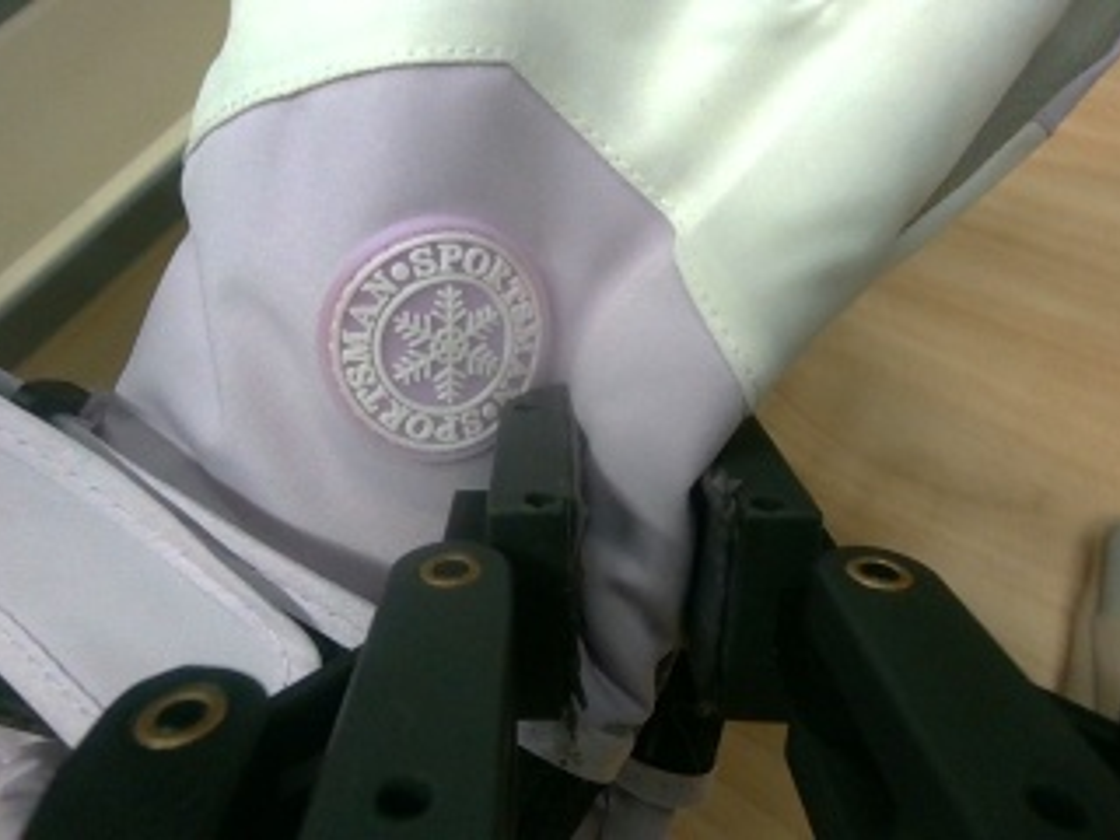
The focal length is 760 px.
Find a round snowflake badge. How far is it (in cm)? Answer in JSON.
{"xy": [439, 341], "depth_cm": 9.1}
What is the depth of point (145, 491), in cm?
9.3
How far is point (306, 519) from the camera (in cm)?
9.9
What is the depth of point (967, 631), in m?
0.063
